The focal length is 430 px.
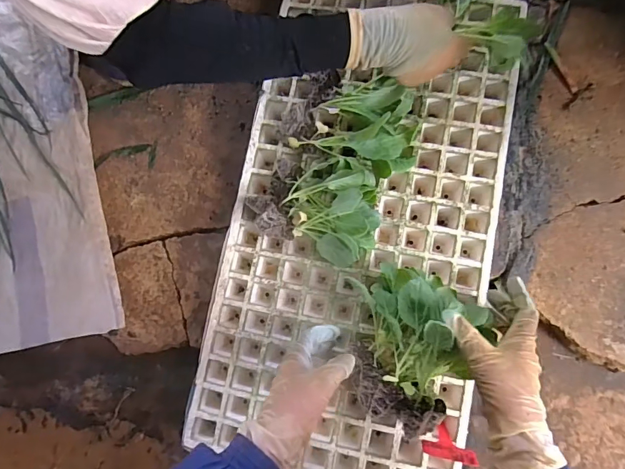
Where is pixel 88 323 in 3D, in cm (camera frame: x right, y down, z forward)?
(-31.4, 12.5, 60.0)

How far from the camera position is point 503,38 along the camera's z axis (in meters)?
0.499

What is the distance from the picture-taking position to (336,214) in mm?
525

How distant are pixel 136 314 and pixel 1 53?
1.668 ft

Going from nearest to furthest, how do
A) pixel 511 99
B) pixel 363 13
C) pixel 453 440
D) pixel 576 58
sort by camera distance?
pixel 363 13 → pixel 453 440 → pixel 511 99 → pixel 576 58

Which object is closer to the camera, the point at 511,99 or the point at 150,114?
the point at 511,99

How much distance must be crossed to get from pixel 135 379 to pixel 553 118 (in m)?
0.702

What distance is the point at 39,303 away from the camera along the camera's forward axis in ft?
2.047

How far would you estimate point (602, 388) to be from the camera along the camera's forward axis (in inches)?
21.97

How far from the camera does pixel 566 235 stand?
0.567m

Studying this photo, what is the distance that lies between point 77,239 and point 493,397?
0.587m

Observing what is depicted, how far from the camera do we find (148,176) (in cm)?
64.0

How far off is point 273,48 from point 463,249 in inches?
13.65

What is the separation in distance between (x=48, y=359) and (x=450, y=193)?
633 millimetres

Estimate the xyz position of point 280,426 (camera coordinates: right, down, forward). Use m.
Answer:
(-0.027, 0.163, 0.362)

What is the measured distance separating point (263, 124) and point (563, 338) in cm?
49.1

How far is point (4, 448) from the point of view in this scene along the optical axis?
0.619m

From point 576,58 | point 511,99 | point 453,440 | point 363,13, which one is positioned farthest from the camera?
point 576,58

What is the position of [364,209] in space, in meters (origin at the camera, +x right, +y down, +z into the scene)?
(0.064, -0.030, 0.524)

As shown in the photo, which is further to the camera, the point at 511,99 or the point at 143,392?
the point at 143,392

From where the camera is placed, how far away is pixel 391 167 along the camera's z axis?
549 mm

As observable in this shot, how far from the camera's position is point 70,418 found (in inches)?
24.40

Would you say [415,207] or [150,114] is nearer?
[415,207]
